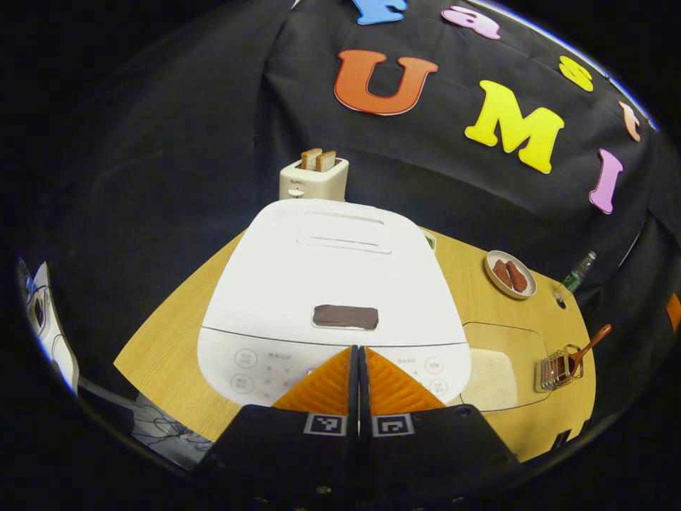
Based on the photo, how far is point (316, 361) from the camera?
133mm

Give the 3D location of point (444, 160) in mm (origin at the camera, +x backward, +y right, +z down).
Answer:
(-578, 306, -331)

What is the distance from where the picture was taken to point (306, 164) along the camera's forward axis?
47.2cm

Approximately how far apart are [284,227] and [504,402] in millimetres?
455

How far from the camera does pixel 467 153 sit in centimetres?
54.1

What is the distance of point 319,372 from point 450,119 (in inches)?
29.02

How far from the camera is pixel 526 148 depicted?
448 millimetres

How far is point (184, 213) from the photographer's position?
611 millimetres

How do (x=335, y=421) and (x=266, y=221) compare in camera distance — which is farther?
(x=266, y=221)

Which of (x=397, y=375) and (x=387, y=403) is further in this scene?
(x=397, y=375)

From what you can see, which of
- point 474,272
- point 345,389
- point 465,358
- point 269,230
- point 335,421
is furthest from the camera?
point 474,272

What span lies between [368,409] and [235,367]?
0.091m

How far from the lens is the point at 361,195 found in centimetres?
71.4

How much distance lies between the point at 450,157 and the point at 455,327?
616 millimetres

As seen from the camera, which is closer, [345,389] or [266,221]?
[345,389]

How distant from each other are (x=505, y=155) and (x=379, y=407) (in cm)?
77.6

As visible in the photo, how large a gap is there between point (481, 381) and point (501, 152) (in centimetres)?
70.0

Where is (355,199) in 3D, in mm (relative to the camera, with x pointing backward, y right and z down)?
(-727, 48, -209)

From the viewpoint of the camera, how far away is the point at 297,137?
2.119ft

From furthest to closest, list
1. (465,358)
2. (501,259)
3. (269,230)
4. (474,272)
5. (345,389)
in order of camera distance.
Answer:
(501,259) > (474,272) > (269,230) > (465,358) > (345,389)

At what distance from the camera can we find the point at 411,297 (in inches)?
7.39

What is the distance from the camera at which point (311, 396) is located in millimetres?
86

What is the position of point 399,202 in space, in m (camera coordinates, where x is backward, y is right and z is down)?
(-0.695, 0.188, -0.195)
